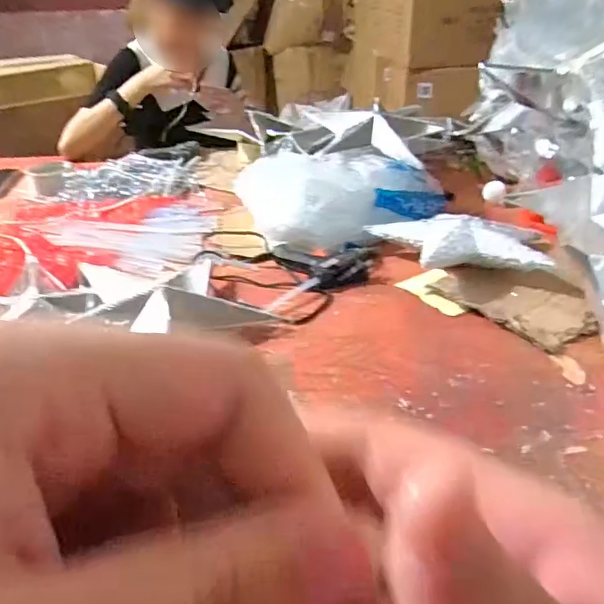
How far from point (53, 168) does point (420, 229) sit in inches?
28.80

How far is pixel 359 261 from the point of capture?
2.283 ft

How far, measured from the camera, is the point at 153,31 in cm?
117.0

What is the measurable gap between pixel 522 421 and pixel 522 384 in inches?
1.98

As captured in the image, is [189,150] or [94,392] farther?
[189,150]

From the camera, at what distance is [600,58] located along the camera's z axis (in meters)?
0.556

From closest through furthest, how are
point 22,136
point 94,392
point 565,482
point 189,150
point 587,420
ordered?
point 94,392 → point 565,482 → point 587,420 → point 189,150 → point 22,136

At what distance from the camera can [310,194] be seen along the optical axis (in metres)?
0.773

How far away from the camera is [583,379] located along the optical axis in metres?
0.522

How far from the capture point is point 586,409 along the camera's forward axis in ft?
1.616

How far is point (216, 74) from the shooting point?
51.43 inches

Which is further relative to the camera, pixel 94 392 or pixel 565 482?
pixel 565 482

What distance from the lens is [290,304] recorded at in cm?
65.7

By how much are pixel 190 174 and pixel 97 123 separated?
276mm

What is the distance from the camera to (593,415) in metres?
0.485

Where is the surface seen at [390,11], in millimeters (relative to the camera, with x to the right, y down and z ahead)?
(307, -1005, 1832)

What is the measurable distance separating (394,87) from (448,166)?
40.32 inches

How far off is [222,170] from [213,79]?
382 millimetres

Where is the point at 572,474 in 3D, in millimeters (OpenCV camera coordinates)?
(221, 140, 431)

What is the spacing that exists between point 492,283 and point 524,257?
0.083 meters

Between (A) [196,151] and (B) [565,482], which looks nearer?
(B) [565,482]

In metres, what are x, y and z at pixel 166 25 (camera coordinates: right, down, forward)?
(-0.287, -0.587, 1.122)

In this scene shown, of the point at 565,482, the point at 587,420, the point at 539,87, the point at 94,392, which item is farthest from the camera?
the point at 539,87
